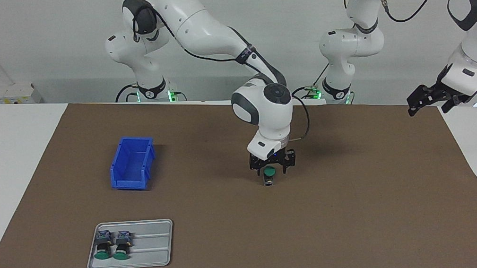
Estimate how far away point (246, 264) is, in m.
0.857
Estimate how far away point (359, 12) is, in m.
1.017
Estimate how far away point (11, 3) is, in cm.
145.6
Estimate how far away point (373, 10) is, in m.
1.009
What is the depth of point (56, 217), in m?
0.928
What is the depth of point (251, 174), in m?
1.042
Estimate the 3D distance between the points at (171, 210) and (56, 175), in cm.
44.3
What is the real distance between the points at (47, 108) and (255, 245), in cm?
102.2
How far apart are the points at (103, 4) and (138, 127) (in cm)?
79.8
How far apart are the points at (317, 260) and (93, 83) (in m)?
1.761
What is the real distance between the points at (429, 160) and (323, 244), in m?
0.558
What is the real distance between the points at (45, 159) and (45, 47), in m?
0.984
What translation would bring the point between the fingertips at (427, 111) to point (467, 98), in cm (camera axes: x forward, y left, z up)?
-6.2, -5.8, 2.2
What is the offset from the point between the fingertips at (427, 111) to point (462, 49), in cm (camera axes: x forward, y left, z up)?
-19.3, 5.3, 9.2
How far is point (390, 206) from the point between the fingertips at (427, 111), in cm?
34.1
